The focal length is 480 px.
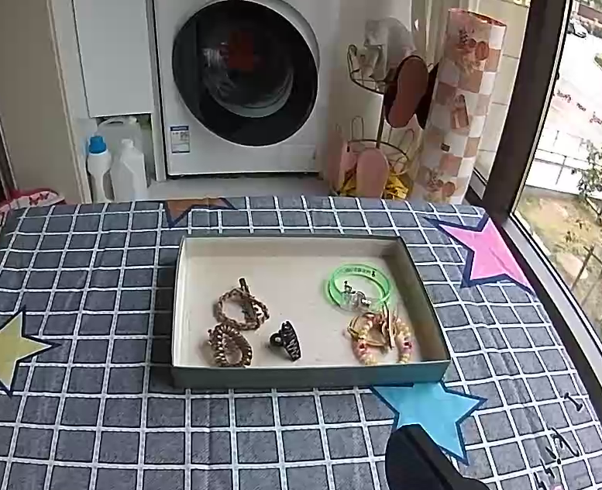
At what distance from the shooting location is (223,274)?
1.896ft

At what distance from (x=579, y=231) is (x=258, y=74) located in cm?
106.8

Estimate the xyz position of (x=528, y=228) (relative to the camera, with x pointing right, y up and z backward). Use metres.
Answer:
(0.748, 0.067, -1.439)

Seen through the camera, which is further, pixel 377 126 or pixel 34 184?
pixel 377 126

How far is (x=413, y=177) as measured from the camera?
1.453 metres

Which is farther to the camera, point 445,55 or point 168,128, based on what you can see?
point 168,128

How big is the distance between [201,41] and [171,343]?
1179 mm

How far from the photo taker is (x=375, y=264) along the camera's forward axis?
24.77 inches

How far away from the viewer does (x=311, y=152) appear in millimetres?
1757

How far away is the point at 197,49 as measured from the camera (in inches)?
55.26

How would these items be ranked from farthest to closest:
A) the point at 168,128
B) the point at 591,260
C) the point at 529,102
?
the point at 168,128, the point at 529,102, the point at 591,260

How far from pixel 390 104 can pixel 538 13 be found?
55.8 cm

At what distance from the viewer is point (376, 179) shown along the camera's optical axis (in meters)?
1.604

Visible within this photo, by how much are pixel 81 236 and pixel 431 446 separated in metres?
0.609

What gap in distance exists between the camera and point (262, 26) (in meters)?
1.348

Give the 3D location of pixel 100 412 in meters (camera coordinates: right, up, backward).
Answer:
(-0.188, -0.161, -0.409)

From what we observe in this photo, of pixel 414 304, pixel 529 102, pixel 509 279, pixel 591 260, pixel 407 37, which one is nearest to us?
pixel 414 304

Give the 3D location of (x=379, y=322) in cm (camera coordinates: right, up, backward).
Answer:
(9.2, -8.7, -54.1)

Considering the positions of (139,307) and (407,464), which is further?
(139,307)

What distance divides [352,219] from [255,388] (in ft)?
1.081

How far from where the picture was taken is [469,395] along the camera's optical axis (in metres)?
0.482

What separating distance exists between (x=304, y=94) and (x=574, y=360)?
1064mm

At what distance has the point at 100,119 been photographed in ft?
5.102
